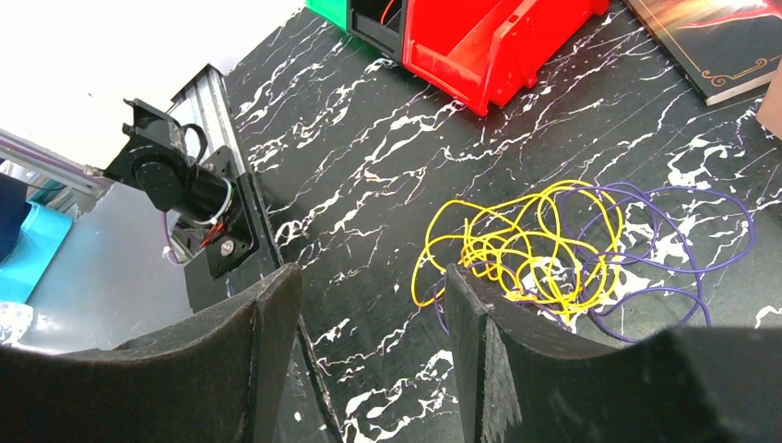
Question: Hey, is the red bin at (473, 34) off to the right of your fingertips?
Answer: yes

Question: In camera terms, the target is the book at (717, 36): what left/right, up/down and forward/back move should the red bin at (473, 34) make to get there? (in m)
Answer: right 0.155 m, then down 0.060 m, then back 0.124 m

